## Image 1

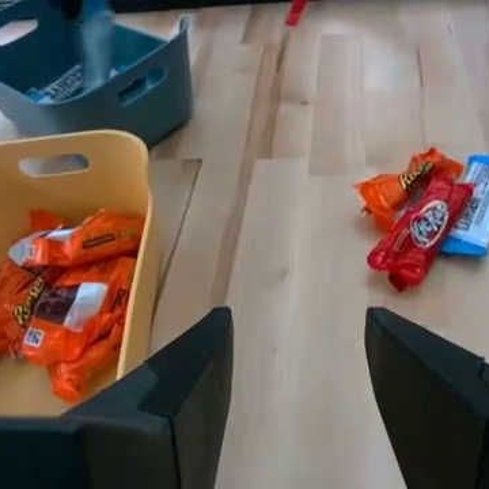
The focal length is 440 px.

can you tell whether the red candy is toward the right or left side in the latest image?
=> right
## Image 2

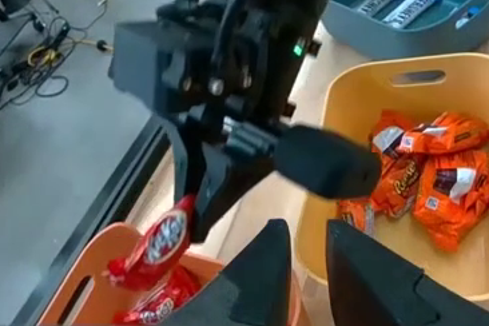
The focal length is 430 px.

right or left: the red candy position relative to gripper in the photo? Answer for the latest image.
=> left
